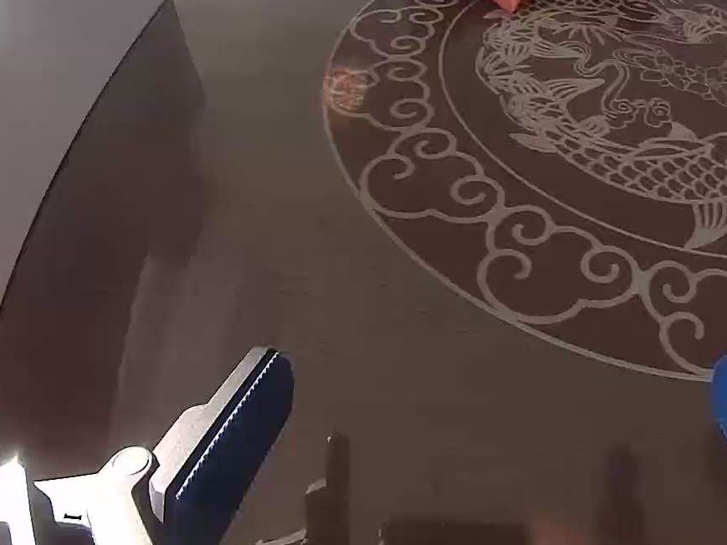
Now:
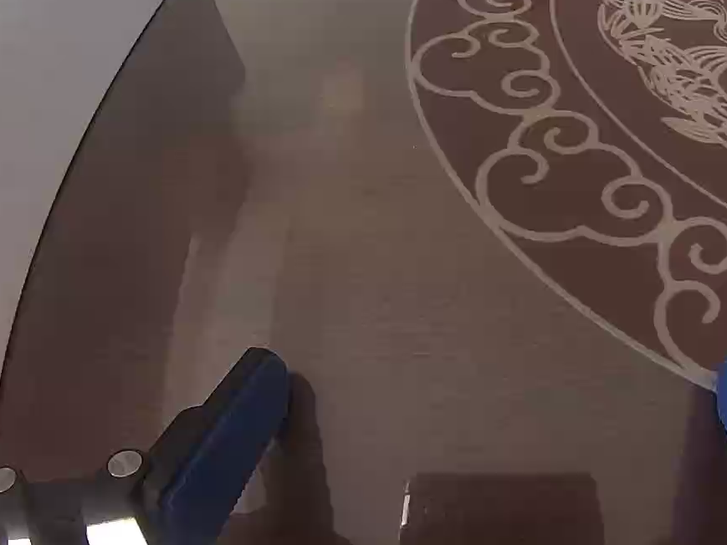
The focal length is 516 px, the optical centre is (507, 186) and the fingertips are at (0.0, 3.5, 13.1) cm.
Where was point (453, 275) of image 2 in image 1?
[334, 239]
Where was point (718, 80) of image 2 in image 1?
[566, 105]
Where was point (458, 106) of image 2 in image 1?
[356, 124]
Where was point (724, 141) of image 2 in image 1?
[559, 151]
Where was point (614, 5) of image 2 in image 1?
[492, 47]
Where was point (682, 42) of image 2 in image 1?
[543, 76]
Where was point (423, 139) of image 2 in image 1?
[327, 146]
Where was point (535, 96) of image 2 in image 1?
[413, 117]
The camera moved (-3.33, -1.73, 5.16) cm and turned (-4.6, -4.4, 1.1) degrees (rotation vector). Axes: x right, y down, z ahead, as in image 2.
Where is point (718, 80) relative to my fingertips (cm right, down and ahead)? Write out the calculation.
In image 1: (566, 105)
Lens distortion: too large to triangulate
Estimated depth ≈ 17.4 cm
Right of the camera ≈ 7.7 cm
Down from the camera ≈ -3.9 cm
From the fingertips = (right, down, depth) - fingertips = (7.7, -3.9, 17.4) - (0.0, 3.5, 13.1) = (7.7, -7.4, 4.3) cm
Between the fingers? no
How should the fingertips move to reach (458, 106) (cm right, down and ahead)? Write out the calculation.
In image 1: (356, 124)
Lens distortion: too large to triangulate
Estimated depth ≈ 16.4 cm
Right of the camera = (x - centre x) * depth / focal length = (458 - 507) * 16.4 / 516 = -1.6 cm
Down from the camera = (y - centre y) * depth / focal length = (106 - 186) * 16.4 / 516 = -2.5 cm
From the fingertips = (right, down, depth) - fingertips = (-1.6, -2.5, 16.4) - (0.0, 3.5, 13.1) = (-1.6, -6.0, 3.3) cm
Between the fingers? no
